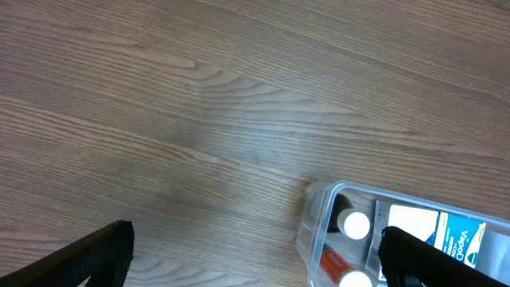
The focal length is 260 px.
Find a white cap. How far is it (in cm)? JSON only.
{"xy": [353, 222], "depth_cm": 27.8}
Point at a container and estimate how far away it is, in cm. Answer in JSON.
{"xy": [312, 240], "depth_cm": 29.8}
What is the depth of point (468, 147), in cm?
43.6
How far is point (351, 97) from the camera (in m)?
0.406
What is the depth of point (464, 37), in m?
0.438
